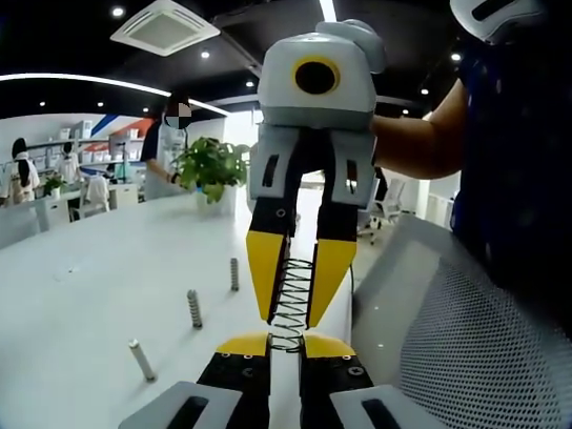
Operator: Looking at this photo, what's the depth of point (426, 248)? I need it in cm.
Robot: 26 centimeters
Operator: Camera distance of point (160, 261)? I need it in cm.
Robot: 45 centimeters
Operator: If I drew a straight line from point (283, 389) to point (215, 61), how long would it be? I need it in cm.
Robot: 474 centimeters
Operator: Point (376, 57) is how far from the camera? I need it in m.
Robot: 0.11 meters
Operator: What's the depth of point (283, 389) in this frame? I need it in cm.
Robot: 17 centimeters
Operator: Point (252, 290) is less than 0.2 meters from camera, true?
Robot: No
